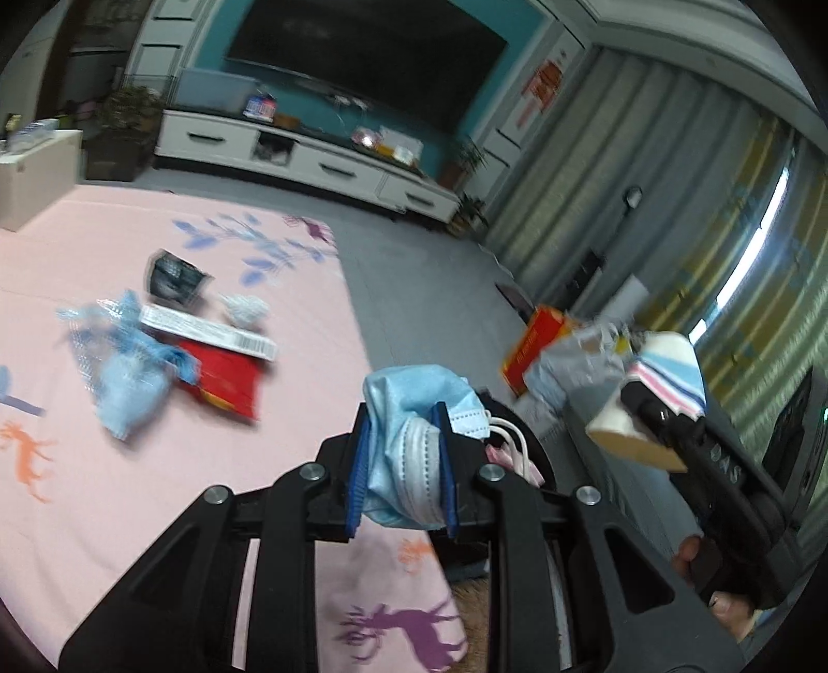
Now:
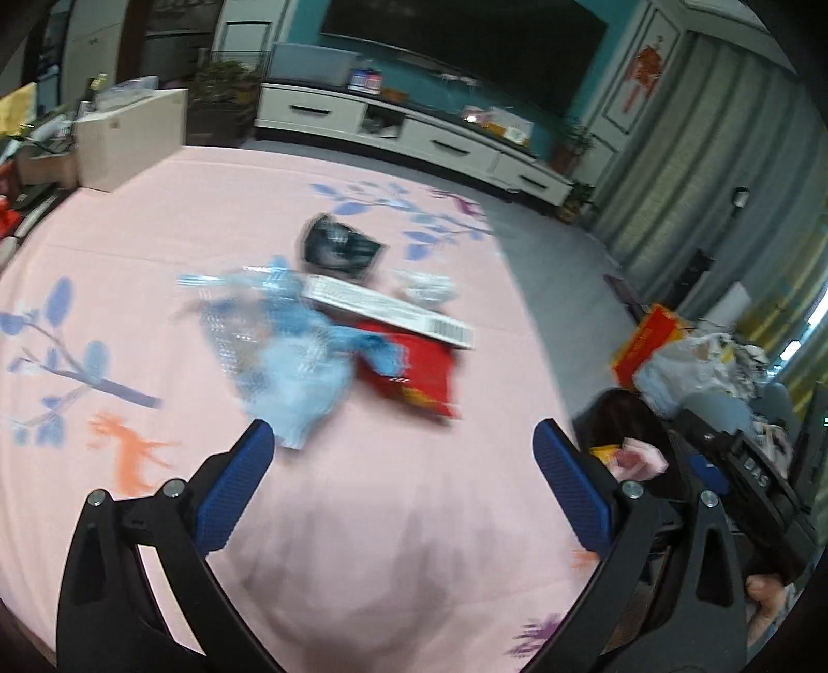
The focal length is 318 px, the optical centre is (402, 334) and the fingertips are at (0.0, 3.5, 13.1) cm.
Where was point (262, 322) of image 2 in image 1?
[107, 344]
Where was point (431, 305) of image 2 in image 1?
[245, 324]
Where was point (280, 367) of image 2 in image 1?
[112, 377]
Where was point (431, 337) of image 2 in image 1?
[237, 351]
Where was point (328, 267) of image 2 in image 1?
[165, 297]
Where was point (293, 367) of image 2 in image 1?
[120, 377]
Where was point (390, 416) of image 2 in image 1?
[204, 417]
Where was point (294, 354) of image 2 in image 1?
[122, 367]
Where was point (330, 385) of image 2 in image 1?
[148, 391]
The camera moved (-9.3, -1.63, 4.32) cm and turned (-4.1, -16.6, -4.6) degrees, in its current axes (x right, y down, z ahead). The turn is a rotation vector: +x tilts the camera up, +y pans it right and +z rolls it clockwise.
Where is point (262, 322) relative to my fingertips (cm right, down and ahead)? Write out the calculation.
Same point in image 1: (107, 344)
Lens distortion: too large to triangulate
Estimated depth ~ 19.6 cm
Right of the camera ~ -9.2 cm
Down from the camera ~ -0.8 cm
Offset = (right, down, depth) - fingertips = (-9.2, -0.8, 19.6) - (0.0, 3.5, 13.1) = (-9.2, -4.3, 6.5) cm
Would closing now pinch that exact spot? no
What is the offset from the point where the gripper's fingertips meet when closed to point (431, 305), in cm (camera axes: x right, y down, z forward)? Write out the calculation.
Same point in image 1: (245, 324)
Lens distortion: too large to triangulate
Estimated depth ~ 29.1 cm
Right of the camera = (x - centre x) * depth / focal length = (431 - 402) * 29.1 / 318 = 2.7 cm
Down from the camera = (y - centre y) * depth / focal length = (305 - 334) * 29.1 / 318 = -2.7 cm
Offset = (right, down, depth) - fingertips = (2.7, -2.7, 29.1) - (0.0, 3.5, 13.1) = (2.7, -6.2, 16.0) cm
Would closing now pinch that exact spot? no
